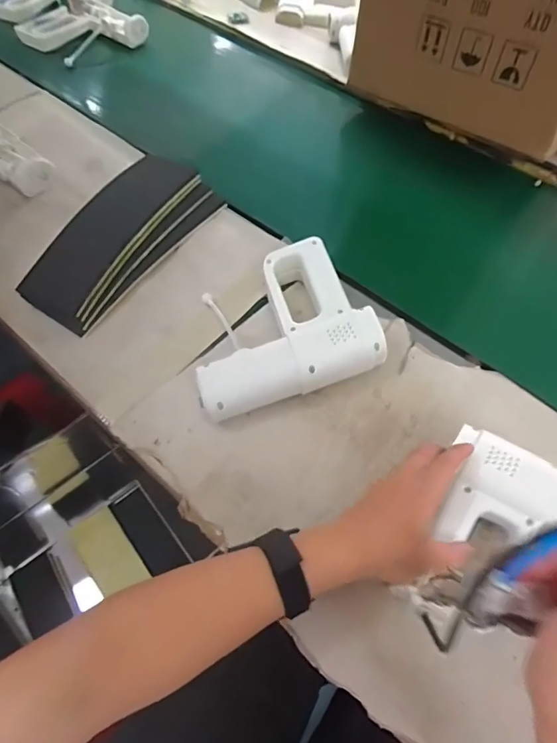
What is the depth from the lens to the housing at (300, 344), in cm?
55.5
